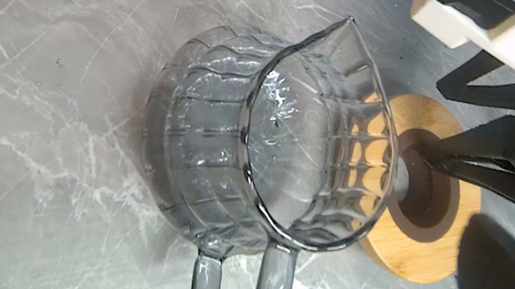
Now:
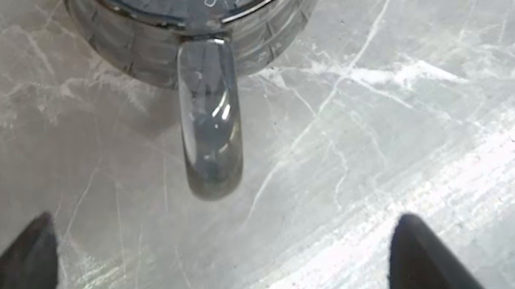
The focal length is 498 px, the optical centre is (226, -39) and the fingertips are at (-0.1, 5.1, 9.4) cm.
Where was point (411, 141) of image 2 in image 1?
out of view
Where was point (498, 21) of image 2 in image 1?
[387, 287]
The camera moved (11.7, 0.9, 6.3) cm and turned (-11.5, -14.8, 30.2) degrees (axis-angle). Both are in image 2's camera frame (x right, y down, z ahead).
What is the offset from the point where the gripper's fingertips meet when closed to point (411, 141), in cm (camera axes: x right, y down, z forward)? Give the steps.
Same point in image 1: out of view, so can't triangulate
Depth ≈ 21.0 cm
Right of the camera ≈ 7.8 cm
Down from the camera ≈ 7.2 cm
From the fingertips = (right, down, depth) − fingertips = (7.8, 7.2, 21.0) − (-0.1, 5.1, 9.4) = (7.9, 2.1, 11.6) cm
Between the fingers? no
